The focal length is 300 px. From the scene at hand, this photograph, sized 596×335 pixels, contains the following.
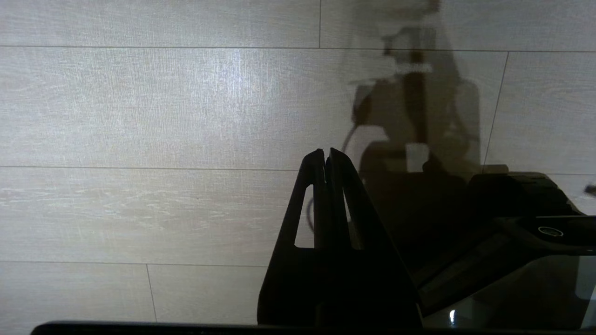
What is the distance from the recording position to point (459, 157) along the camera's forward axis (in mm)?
508

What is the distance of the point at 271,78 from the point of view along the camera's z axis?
0.475m

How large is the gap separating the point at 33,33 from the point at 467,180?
0.731 meters

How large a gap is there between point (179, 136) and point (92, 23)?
205mm

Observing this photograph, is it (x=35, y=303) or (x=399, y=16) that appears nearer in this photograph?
(x=399, y=16)

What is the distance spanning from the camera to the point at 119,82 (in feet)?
1.575

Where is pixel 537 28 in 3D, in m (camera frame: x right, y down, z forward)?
(0.350, -0.207, 0.443)

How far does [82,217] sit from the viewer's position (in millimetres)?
561

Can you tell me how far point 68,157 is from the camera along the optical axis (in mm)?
523

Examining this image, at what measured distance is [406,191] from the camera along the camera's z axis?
52.9 cm

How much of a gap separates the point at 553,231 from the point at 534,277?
0.065 metres

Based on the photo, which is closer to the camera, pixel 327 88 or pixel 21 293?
pixel 327 88

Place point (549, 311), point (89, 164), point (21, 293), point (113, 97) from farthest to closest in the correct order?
point (21, 293), point (89, 164), point (113, 97), point (549, 311)

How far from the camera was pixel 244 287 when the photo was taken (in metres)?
0.604

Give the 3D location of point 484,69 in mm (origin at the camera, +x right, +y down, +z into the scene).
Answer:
(286, -154, 463)

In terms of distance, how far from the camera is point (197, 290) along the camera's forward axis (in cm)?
61.0

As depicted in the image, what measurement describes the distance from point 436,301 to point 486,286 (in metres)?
0.055

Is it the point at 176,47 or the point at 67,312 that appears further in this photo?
the point at 67,312

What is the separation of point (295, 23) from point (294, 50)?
1.45 inches

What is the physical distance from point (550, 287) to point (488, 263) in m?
0.056

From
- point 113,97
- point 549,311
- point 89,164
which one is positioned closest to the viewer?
point 549,311

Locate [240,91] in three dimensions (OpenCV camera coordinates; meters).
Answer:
(-0.093, -0.123, 0.481)

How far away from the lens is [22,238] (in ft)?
1.906
